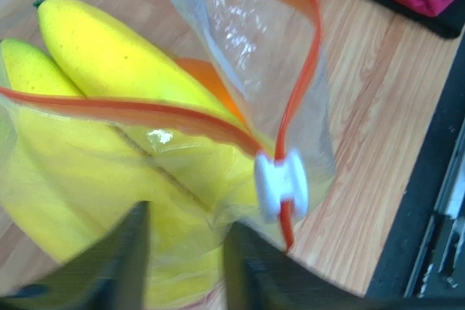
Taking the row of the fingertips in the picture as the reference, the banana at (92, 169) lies above it.
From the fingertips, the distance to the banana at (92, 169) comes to 1.4 in.
